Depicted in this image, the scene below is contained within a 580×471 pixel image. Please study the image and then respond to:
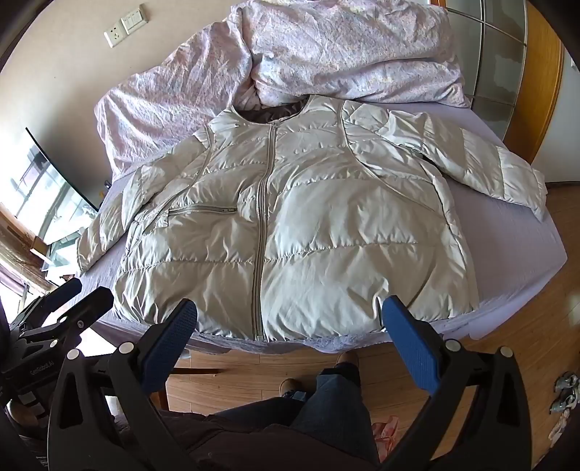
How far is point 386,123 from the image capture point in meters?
0.350

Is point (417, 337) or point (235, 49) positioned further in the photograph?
point (235, 49)

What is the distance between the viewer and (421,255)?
219 millimetres

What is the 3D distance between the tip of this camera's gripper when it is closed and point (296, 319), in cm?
9.6

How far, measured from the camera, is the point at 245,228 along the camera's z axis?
289 mm

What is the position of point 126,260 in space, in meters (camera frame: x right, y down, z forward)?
(-0.266, 0.037, 0.295)

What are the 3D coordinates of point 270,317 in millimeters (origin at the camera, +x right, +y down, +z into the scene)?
(-19, 83, 221)

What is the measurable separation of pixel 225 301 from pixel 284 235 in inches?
4.05

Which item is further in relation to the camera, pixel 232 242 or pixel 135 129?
pixel 135 129

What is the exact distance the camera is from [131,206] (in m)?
0.383

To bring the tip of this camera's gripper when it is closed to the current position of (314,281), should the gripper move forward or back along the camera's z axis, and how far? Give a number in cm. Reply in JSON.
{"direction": "forward", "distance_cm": 9.4}

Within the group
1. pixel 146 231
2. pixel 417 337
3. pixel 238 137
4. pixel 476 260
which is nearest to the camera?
pixel 417 337

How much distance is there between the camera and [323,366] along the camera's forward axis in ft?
2.754

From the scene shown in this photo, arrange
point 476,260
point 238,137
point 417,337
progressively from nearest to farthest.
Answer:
point 417,337, point 476,260, point 238,137

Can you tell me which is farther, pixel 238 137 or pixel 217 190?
pixel 238 137

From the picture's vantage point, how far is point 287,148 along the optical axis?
1.247 feet

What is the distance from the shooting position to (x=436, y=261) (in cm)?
21.5

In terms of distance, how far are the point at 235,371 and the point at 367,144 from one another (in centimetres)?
103.7

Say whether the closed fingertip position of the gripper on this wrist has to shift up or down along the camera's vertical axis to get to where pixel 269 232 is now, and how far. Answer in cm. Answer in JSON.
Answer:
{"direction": "up", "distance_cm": 4.3}

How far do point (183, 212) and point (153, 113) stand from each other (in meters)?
0.378

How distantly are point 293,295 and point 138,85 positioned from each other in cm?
64.5

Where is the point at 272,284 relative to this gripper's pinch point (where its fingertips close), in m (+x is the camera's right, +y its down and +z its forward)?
(-0.019, 0.014, 0.110)

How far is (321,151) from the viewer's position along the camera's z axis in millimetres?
340

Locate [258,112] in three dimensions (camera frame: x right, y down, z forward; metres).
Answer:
(-0.073, -0.302, 0.474)

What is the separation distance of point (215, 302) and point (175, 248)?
0.328 ft

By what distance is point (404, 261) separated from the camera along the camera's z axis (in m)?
0.217

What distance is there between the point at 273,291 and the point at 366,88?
494 mm
